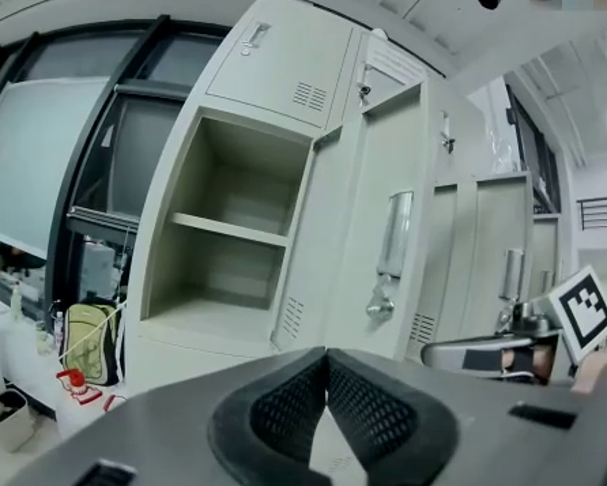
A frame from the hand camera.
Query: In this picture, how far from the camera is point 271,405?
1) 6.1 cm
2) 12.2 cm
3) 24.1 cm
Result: 1)
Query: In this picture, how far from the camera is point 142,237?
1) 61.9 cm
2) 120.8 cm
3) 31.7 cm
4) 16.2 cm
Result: 3)
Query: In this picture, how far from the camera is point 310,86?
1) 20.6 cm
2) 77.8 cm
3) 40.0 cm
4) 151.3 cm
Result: 3)
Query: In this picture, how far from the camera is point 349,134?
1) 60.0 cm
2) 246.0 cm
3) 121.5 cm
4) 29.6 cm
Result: 4)
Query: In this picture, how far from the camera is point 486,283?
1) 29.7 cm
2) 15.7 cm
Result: 1)
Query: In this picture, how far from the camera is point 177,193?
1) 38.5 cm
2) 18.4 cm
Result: 1)
